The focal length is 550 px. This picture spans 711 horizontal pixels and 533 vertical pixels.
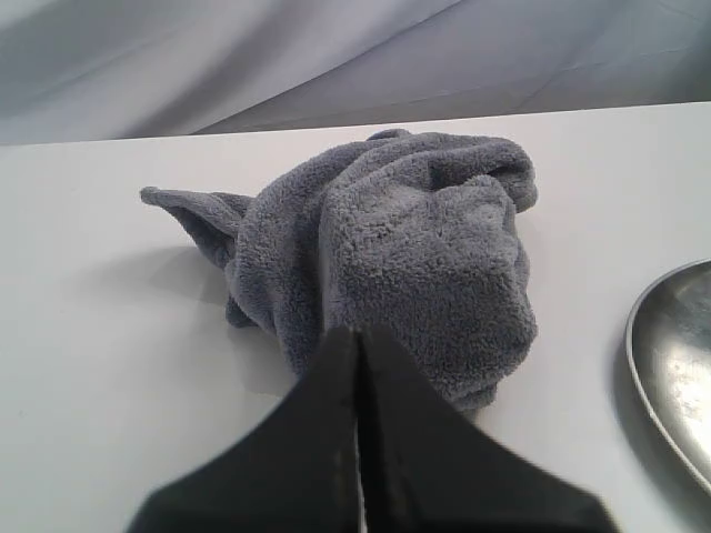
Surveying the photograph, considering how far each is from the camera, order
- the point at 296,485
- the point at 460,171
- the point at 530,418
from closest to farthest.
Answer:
the point at 296,485
the point at 530,418
the point at 460,171

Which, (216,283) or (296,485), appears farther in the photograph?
(216,283)

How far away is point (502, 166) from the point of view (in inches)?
15.15

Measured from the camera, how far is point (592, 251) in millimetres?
430

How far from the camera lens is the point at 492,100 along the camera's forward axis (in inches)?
49.17

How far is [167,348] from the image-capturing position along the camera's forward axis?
0.370 meters

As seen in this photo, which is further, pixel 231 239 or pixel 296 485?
pixel 231 239

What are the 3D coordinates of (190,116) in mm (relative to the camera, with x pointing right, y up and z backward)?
(-350, 271, -1180)

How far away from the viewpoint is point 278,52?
3.689ft

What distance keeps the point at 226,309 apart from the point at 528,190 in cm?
23.8

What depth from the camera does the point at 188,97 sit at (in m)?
1.153

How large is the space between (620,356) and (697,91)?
45.77 inches

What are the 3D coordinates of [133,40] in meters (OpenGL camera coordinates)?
(-0.426, 0.391, -1.070)

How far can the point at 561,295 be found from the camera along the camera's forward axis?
0.388 m

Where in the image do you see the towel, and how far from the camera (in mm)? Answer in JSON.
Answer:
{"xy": [389, 250], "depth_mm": 267}

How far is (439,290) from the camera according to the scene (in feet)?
0.858

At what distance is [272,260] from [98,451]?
14.2 centimetres

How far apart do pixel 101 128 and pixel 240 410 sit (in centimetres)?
101.9
